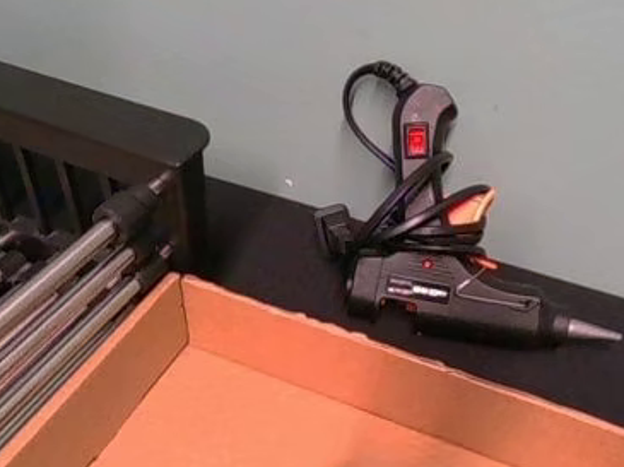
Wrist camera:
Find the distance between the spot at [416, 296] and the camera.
around 296 millimetres
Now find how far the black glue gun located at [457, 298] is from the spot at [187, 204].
around 122 millimetres
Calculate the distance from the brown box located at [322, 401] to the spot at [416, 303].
around 61 millimetres
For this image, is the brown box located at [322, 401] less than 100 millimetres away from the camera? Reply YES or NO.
NO
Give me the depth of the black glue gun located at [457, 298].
around 293 millimetres
